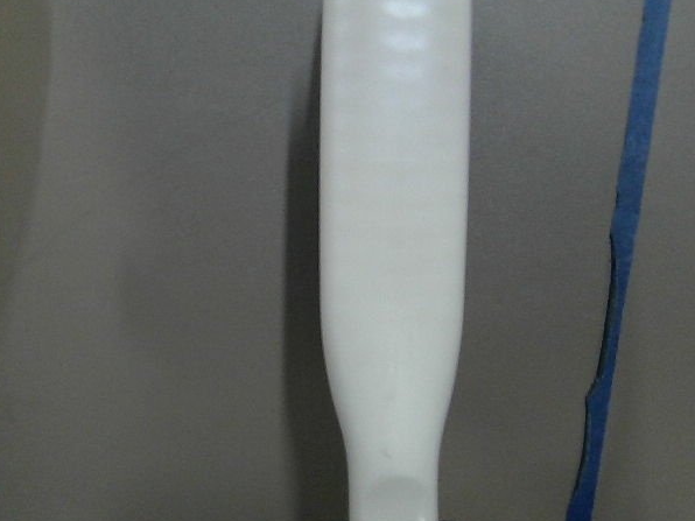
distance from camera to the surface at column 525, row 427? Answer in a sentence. The z-distance from the camera to the surface at column 525, row 427 is 217 millimeters.
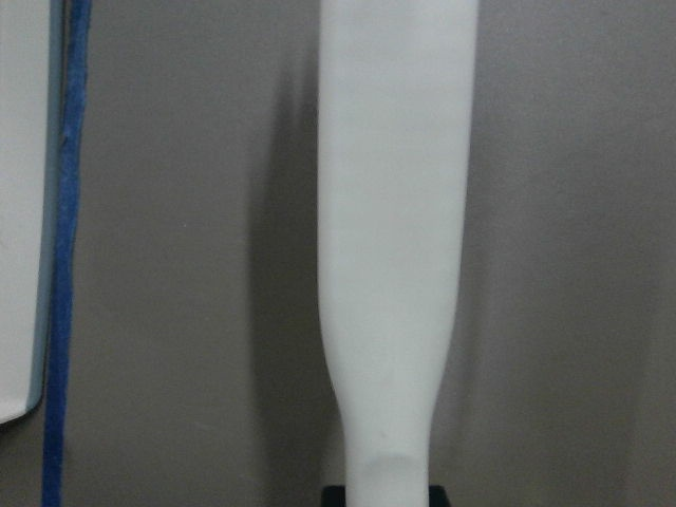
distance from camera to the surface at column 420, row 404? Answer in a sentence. The z-distance from the camera to the surface at column 420, row 404 is 121 millimeters.
